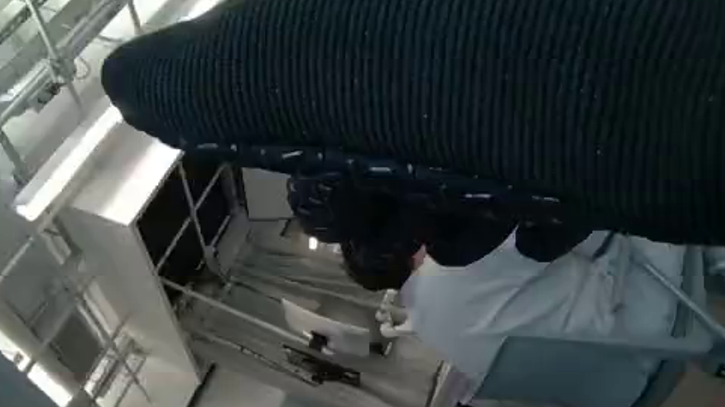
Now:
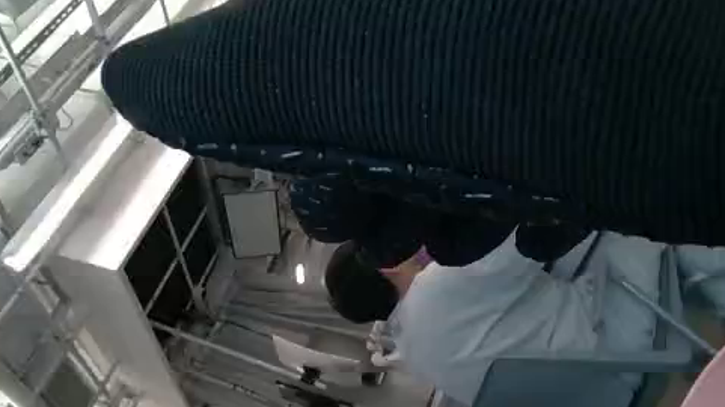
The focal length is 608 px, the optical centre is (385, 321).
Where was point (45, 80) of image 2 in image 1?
[64, 26]
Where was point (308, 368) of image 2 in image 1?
[316, 334]
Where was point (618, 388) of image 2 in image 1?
[633, 373]
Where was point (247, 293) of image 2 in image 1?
[259, 255]
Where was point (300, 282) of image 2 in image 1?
[313, 248]
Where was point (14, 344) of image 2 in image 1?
[24, 293]
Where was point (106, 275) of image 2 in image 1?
[118, 229]
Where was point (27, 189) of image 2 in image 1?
[42, 137]
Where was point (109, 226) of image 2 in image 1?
[123, 180]
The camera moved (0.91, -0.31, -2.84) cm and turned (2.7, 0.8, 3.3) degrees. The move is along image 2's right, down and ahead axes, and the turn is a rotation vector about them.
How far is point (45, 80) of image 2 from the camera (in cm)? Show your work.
In image 1: (64, 26)
Lens distortion: small
Without the rotation = (64, 26) rotated by (-2.7, -0.8, -3.3) degrees = (44, 77)
Shift in y = 77 - 80 = -3 px, too small to triangulate
Depth ≈ 264.8 cm
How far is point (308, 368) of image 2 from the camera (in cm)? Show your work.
In image 1: (316, 334)
Lens distortion: small
Without the rotation = (316, 334) rotated by (-2.7, -0.8, -3.3) degrees = (309, 367)
Shift in x = 309 - 308 = 1 px, too small to triangulate
Depth ≈ 355.2 cm
